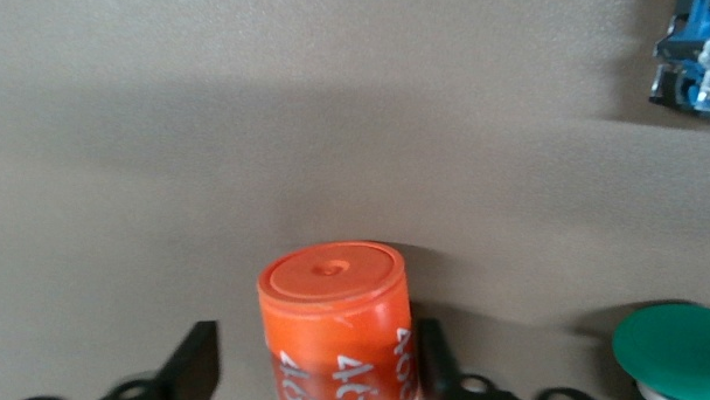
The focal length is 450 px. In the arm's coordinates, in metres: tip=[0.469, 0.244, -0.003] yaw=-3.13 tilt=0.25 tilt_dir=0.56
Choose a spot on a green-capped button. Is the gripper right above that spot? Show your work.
Green-capped button: at (666, 343)
Going straight down, the gripper lands at: (318, 339)
Gap right in the picture ~ 0.109 m
Gap up in the picture ~ 0.015 m
Picture right, in the arm's axes = (cos(yaw), sin(yaw)) = (cos(-3.13), sin(-3.13)) = (-1.000, -0.012)
Picture up, in the arm's axes = (-sin(yaw), cos(yaw)) = (0.012, -1.000)
Move = gap right * picture right + gap up * picture up = 0.109 * (-1.000, -0.012) + 0.015 * (0.012, -1.000) = (-0.109, -0.016) m
Goal = tip + move = (0.469, 0.244) + (-0.109, -0.016) = (0.360, 0.228) m
Length of the move = sqrt((-0.109)**2 + (-0.016)**2) = 0.110 m
Lined up (within 0.02 m)? 0.110 >= 0.02, so no
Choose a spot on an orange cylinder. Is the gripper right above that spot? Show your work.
Orange cylinder: at (334, 300)
Going straight down, the gripper lands at: (318, 339)
Gap right in the picture ~ 0.015 m
Gap up in the picture ~ 0.035 m
Picture right, in the arm's axes = (cos(yaw), sin(yaw)) = (cos(-3.13), sin(-3.13)) = (-1.000, -0.012)
Picture up, in the arm's axes = (-sin(yaw), cos(yaw)) = (0.012, -1.000)
Move = gap right * picture right + gap up * picture up = 0.015 * (-1.000, -0.012) + 0.035 * (0.012, -1.000) = (-0.015, -0.035) m
Goal = tip + move = (0.469, 0.244) + (-0.015, -0.035) = (0.454, 0.209) m
Length of the move = sqrt((-0.015)**2 + (-0.035)**2) = 0.038 m
Lined up (within 0.02 m)? 0.038 >= 0.02, so no
